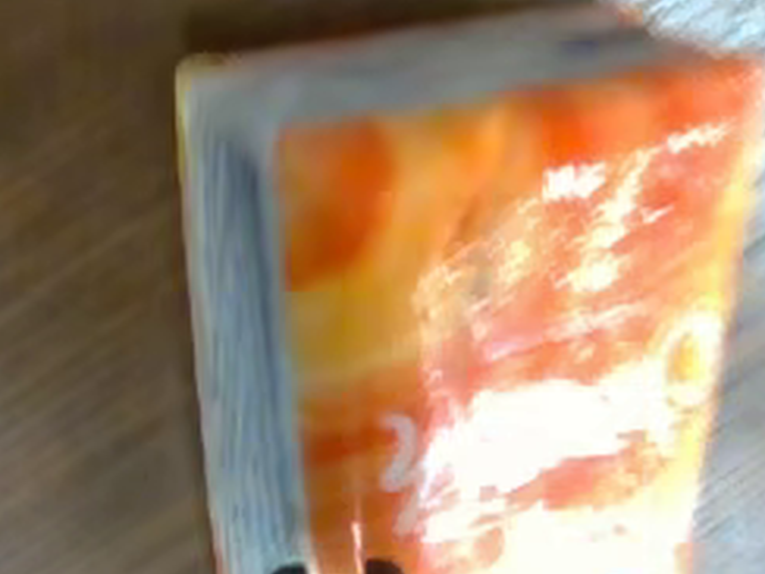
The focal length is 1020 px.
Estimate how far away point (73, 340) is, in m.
0.107
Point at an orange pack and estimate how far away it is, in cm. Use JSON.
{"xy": [471, 180], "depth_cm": 8.4}
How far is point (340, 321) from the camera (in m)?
0.085
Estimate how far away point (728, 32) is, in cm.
12.4
